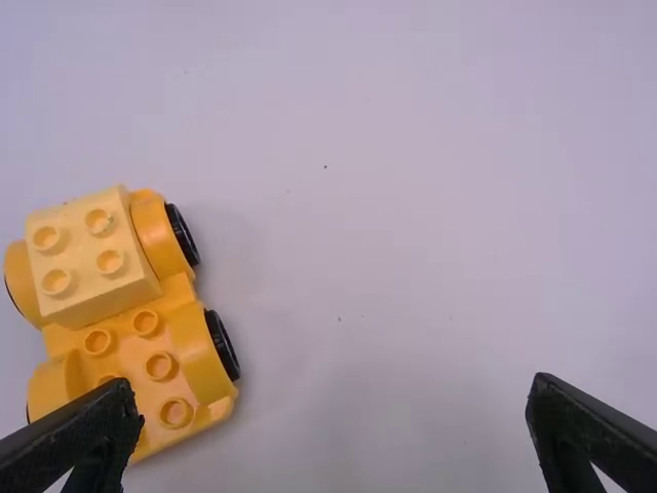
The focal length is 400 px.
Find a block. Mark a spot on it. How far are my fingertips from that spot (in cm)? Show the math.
Where the fingertips would meet: pixel (332, 399), depth ≈ 9.5 cm
Block: pixel (92, 272), depth ≈ 12.6 cm
Forward = object depth - fingertip depth = 12.6 - 9.5 = 3.1 cm
Right of the fingertips ≈ -7.6 cm
Down from the fingertips ≈ -2.8 cm
Distance = √(forward² + right² + down²) = √(3.1² + (-7.6)² + (-2.8)²) = 8.7 cm
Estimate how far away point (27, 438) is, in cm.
6.6
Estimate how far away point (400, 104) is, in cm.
21.4
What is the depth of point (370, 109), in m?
0.212
